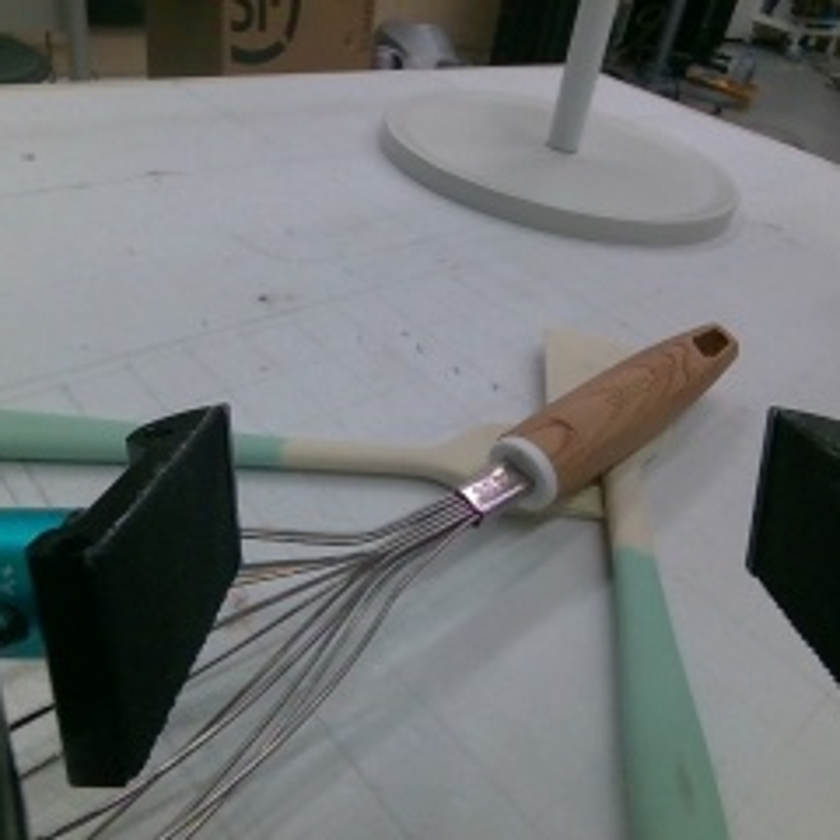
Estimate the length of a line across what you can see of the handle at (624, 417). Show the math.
True size ≈ 2.2 cm
Endpoints: (599, 379), (642, 443)
Apparent size = √((642 - 599)² + (443 - 379)²) = 77 px
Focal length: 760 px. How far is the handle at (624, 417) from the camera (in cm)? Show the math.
Depth = focal length · true size / apparent size = 760 · 2.2 / 77 = 21.7 cm
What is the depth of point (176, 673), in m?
0.083
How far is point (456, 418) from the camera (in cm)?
23.7
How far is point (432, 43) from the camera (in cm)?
243.8
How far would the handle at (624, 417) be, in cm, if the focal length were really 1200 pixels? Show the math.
Depth = focal length · true size / apparent size = 1200 · 2.2 / 77 = 34.3 cm
